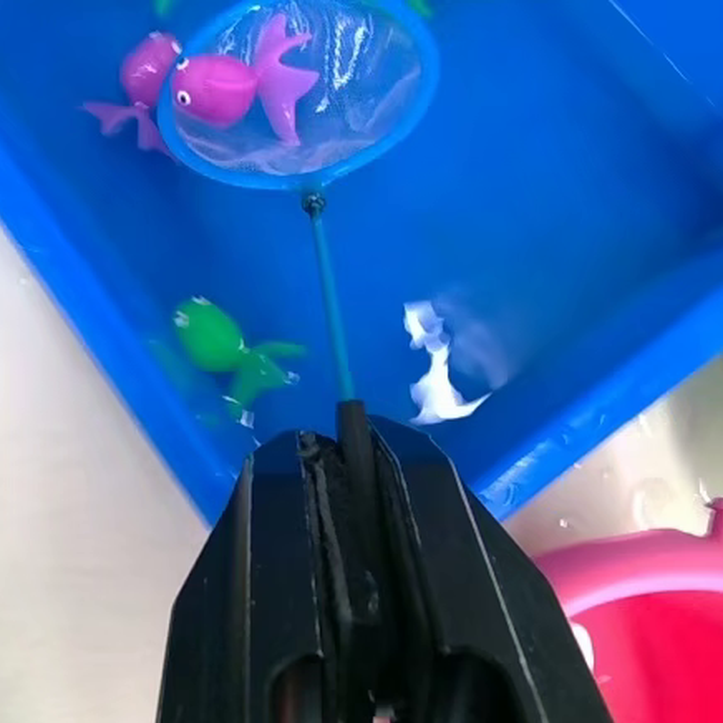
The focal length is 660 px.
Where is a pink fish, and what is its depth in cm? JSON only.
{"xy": [236, 92], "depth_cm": 17.1}
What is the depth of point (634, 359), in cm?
13.2
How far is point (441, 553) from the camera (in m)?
0.06
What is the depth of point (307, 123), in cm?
17.0
